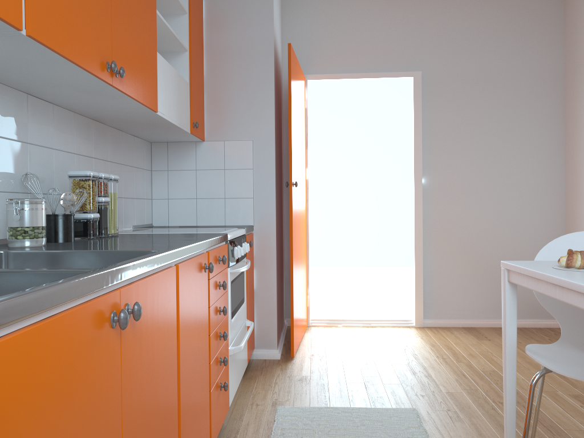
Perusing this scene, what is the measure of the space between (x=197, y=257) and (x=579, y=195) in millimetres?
3305

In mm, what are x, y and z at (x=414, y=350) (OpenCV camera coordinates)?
(931, 928, 3420)

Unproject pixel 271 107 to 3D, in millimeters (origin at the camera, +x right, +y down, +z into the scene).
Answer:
(-33, -681, 3253)

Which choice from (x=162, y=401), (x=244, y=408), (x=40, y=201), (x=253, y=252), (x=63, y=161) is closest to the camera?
(x=162, y=401)

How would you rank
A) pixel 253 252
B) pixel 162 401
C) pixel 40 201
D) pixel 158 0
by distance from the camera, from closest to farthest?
1. pixel 162 401
2. pixel 40 201
3. pixel 158 0
4. pixel 253 252

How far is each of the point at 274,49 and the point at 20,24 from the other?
2.20 m

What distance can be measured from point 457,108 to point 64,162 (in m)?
3.10

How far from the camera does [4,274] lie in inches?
40.1

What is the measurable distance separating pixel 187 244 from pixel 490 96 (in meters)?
3.33

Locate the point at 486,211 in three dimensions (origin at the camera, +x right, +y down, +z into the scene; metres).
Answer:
(1.68, -0.02, 4.06)

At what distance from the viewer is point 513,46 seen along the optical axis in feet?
13.2

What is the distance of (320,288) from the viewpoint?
12851 millimetres

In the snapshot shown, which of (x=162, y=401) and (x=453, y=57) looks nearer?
(x=162, y=401)

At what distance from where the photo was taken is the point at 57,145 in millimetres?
2105

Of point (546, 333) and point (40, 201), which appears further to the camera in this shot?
point (546, 333)

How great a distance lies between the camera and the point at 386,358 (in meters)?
3.25

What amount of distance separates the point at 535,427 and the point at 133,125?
2306mm

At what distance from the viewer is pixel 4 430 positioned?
0.63m

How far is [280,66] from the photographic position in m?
3.86

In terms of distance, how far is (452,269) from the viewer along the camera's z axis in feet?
13.4

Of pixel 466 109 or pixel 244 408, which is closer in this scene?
pixel 244 408

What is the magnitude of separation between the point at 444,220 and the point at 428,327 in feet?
2.84

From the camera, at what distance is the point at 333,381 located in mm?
2824
